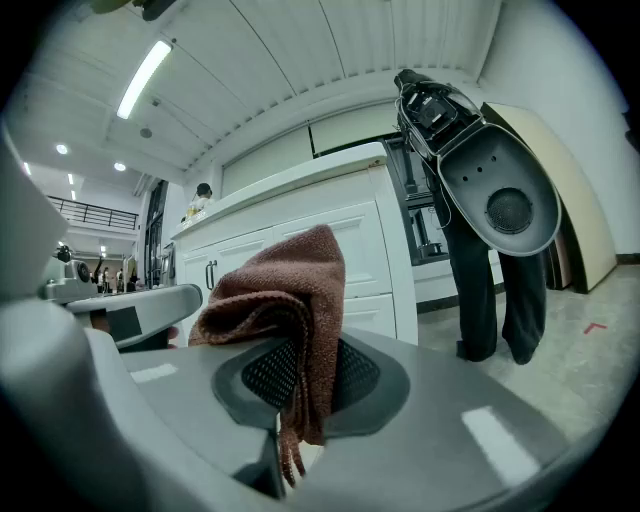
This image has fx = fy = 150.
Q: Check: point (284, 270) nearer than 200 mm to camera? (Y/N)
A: Y
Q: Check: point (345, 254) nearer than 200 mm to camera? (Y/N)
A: N
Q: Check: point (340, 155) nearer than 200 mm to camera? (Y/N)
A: N
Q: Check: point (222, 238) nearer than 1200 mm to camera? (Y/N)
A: Y
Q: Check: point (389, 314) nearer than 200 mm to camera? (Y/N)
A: N
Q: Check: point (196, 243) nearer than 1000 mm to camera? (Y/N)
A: Y
